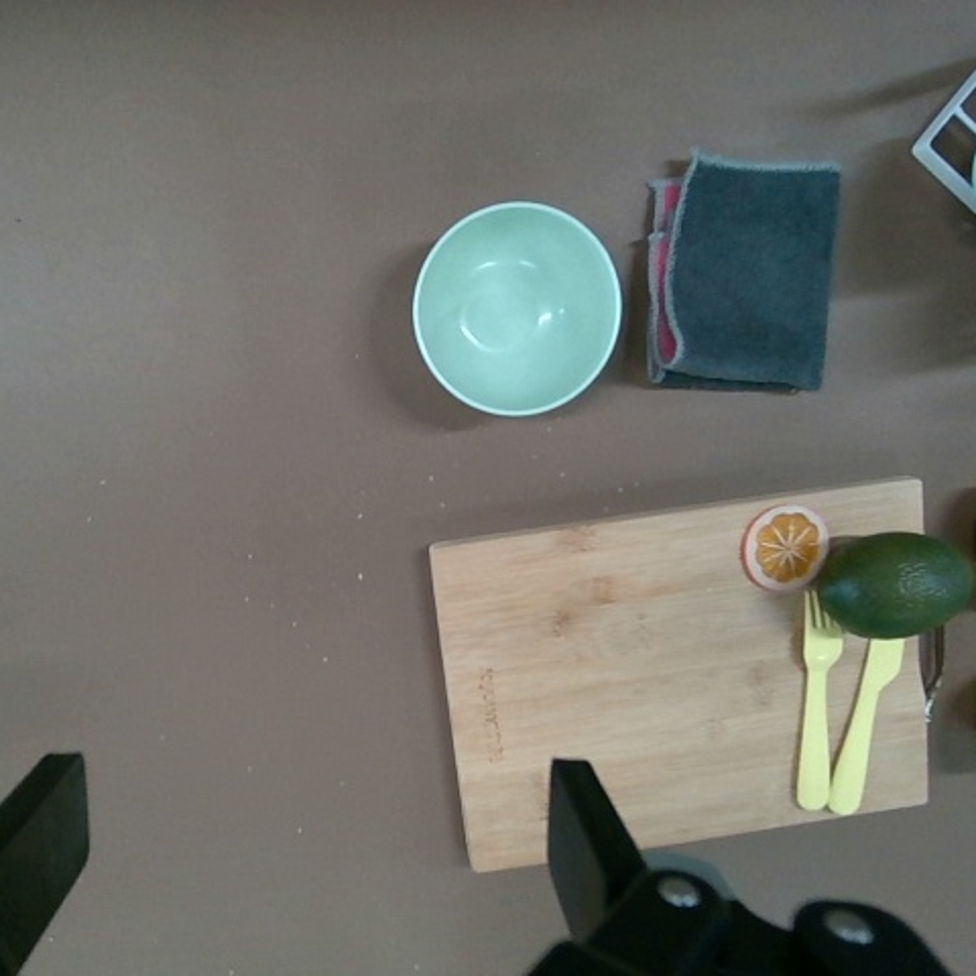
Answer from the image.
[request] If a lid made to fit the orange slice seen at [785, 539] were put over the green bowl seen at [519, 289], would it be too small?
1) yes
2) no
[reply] 1) yes
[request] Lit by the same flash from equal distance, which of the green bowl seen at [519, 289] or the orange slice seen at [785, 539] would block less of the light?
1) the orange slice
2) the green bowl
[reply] 1) the orange slice
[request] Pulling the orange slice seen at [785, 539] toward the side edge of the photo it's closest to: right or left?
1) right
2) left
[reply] 1) right
